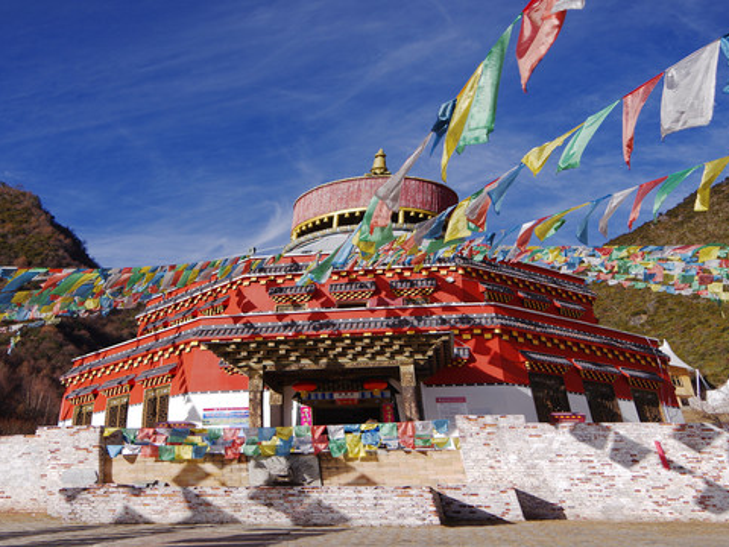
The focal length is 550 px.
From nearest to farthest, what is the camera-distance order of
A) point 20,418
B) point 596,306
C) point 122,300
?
point 122,300
point 20,418
point 596,306

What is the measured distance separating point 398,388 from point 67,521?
9557mm

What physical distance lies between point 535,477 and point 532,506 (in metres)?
0.60

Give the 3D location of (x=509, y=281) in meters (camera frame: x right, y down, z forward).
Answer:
(5.88, 0.34, 22.44)

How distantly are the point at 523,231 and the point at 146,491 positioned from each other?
9464 millimetres

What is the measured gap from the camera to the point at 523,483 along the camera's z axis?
11950 mm

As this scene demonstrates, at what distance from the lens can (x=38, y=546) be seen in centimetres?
779

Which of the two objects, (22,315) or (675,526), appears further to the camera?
(22,315)

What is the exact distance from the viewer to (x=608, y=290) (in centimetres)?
6948

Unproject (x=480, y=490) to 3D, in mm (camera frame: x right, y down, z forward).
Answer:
(2416, 4509, 11502)

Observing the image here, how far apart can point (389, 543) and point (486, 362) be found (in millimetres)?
11037

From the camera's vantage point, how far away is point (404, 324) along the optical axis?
16598mm

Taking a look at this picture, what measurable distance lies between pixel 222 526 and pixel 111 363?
47.3 feet

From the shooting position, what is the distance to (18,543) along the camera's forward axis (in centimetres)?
809

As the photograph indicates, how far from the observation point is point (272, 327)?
58.0 feet

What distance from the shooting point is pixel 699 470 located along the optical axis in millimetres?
11450

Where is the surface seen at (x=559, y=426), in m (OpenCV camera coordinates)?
(4.31, 3.37, 12.25)

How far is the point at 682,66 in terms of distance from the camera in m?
6.71

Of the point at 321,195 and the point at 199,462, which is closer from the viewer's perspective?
the point at 199,462

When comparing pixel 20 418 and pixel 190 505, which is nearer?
pixel 190 505

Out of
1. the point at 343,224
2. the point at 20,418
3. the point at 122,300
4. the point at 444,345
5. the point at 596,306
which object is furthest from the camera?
the point at 596,306

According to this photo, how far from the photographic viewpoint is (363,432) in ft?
40.8

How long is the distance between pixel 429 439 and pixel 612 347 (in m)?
12.6
